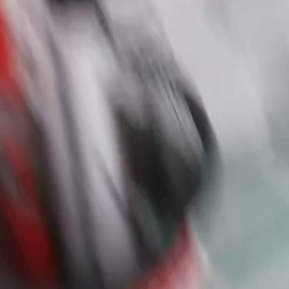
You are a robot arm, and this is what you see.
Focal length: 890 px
Operator: Could you tell me how far apart point (88, 80) and point (181, 288) really are?
Robot: about 69 mm
Operator: What's the distance between point (167, 181) and point (140, 91)?
Robot: about 29 mm
Operator: I'd like the distance from the camera to point (140, 91).
Robot: about 268 mm
Operator: Compute the depth of point (244, 66) in camera coordinates.
Robot: about 364 mm
Operator: Depth of point (88, 80) from the viewer?
Robot: about 251 mm
Operator: distance from camera to point (181, 288)?
Robot: about 267 mm
Operator: Depth reading at point (167, 181)?
Robot: about 261 mm
